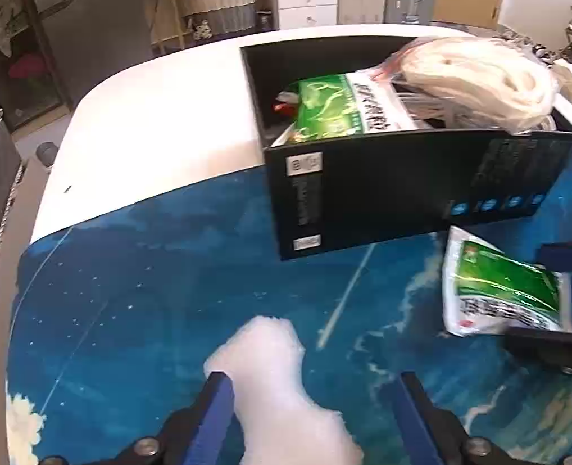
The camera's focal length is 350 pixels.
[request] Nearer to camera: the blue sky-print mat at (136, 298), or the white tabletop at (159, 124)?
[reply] The blue sky-print mat.
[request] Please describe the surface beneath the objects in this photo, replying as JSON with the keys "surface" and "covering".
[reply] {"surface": "white tabletop with a rounded corner", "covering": "blue printed mat over part of it"}
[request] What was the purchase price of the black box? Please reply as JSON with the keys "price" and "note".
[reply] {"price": null, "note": "The price cannot be determined from the photo."}
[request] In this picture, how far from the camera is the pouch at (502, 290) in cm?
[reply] Approximately 14.6 centimetres.
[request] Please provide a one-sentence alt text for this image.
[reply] A black open box holding a green and white packet and a bundle of pale cord stands on a partly covered white table, with a similar packet lying nearby.
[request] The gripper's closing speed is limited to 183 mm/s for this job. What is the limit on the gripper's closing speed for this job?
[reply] 183 mm/s
